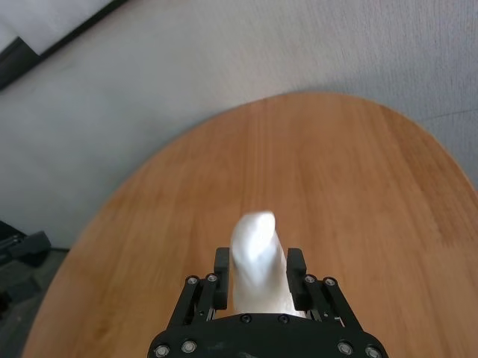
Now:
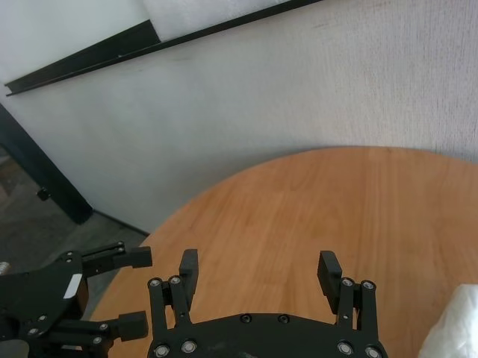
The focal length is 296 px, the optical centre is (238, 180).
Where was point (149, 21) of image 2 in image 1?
[19, 38]
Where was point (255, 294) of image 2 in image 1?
[167, 252]
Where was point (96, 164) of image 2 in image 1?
[32, 198]
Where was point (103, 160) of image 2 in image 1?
[37, 192]
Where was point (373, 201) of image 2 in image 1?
[253, 146]
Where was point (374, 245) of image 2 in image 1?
[254, 180]
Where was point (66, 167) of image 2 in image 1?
[3, 212]
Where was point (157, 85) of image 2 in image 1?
[55, 99]
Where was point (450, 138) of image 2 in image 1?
[305, 76]
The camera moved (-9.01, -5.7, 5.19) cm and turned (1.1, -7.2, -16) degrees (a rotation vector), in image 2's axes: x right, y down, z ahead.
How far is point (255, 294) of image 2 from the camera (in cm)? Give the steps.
In image 1: (167, 252)
Lens distortion: small
With the camera's turn undone = (167, 252) rotated by (-1.1, 7.2, 16) degrees = (187, 239)
Shift in x = 187 - 255 = -68 px
Pixels from centre = 187 - 238 = -51 px
Depth = (focal length * move right - pixels from centre * move ahead) / shift = (296 * (-9.01) - (-51) * 5.19) / (-68) = (-2666.96 - (-264.69)) / (-68) = -2402.27 / (-68) = 35.3 cm
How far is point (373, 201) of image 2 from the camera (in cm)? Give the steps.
In image 1: (253, 146)
Lens distortion: small
With the camera's turn undone = (253, 146) rotated by (-1.1, 7.2, 16) degrees = (298, 162)
Shift in x = 298 - 373 = -75 px
Pixels from centre = 298 - 238 = 60 px
Depth = (focal length * move right - pixels from centre * move ahead) / shift = (296 * (-9.01) - 60 * 5.19) / (-75) = (-2666.96 - 311.4) / (-75) = -2978.36 / (-75) = 39.7 cm
